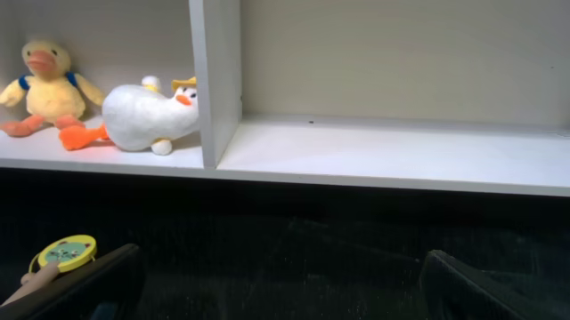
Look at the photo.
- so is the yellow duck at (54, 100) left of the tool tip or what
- yes
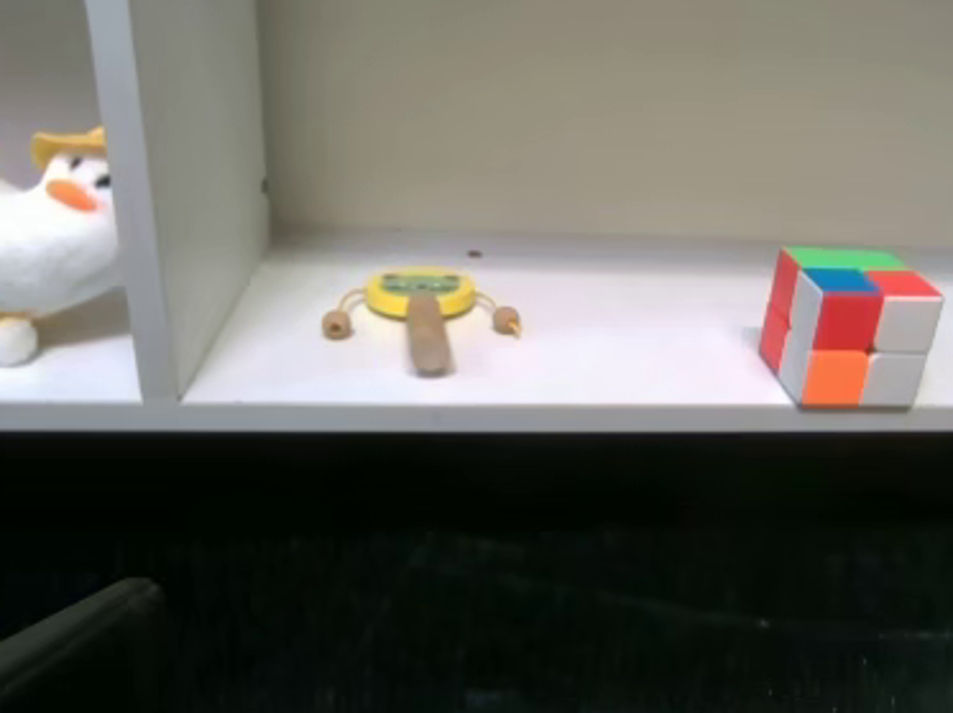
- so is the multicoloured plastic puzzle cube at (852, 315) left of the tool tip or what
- no
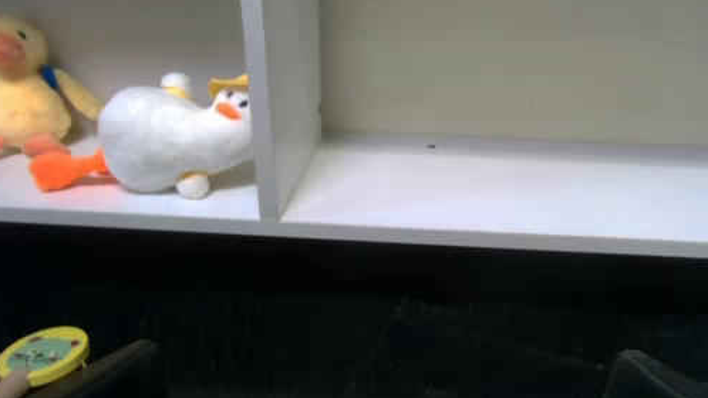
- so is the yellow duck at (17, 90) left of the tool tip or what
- yes
